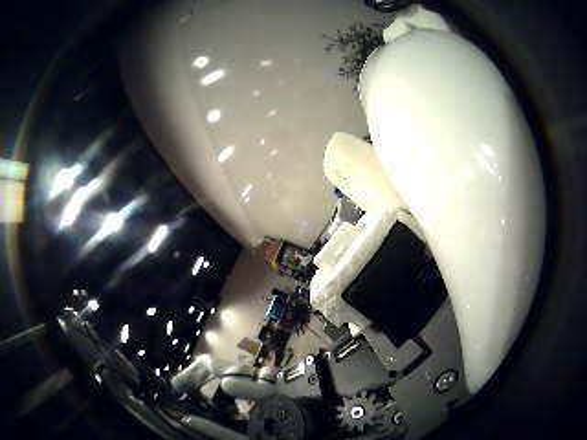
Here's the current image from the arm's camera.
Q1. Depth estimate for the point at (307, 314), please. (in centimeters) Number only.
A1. 383

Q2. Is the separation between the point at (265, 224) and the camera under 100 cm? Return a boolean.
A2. false

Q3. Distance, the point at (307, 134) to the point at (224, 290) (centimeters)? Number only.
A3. 684

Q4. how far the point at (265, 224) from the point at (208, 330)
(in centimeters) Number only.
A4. 610

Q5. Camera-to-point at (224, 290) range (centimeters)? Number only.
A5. 546

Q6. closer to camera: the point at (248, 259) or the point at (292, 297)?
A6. point at (292, 297)

